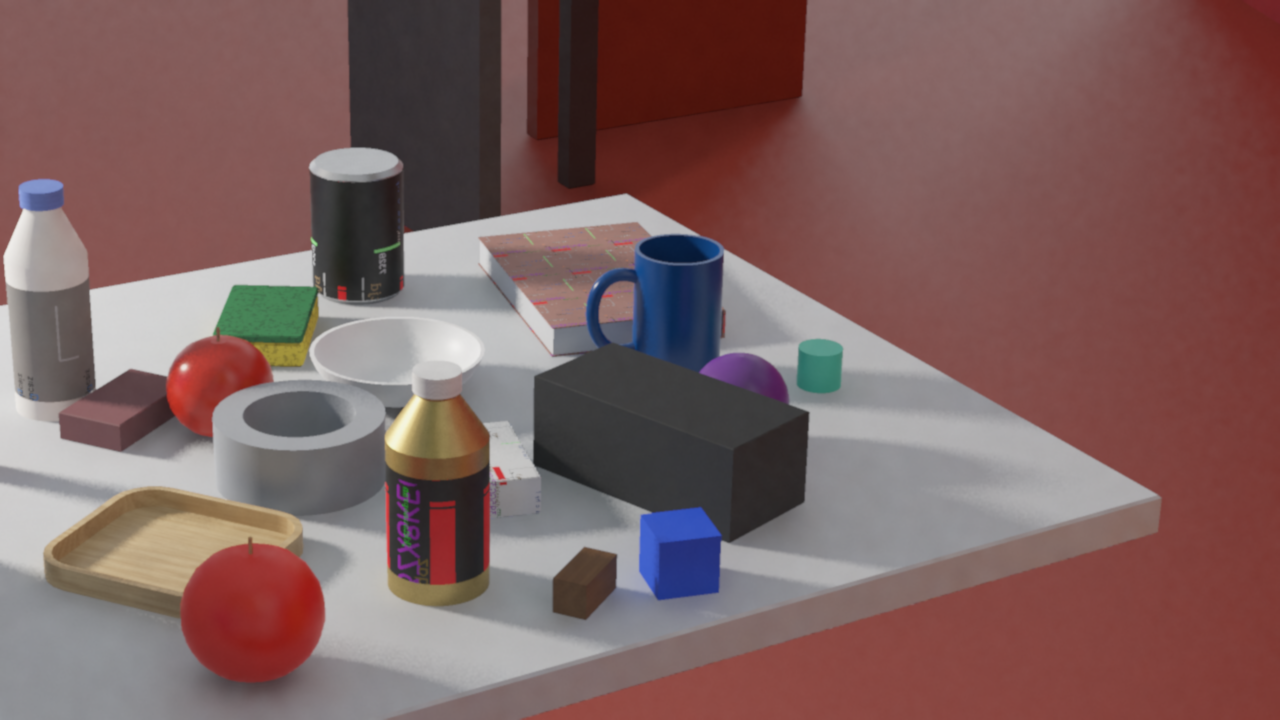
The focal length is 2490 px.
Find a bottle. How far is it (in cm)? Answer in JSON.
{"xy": [48, 306], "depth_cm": 173.6}
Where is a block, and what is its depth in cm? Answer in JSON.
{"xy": [679, 553], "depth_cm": 154.1}
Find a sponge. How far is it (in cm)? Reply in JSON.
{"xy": [272, 320], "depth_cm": 188.7}
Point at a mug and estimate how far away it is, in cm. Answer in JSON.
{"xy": [670, 299], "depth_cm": 181.4}
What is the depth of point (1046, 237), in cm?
453.5
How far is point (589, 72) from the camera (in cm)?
464.1
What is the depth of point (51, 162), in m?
4.78
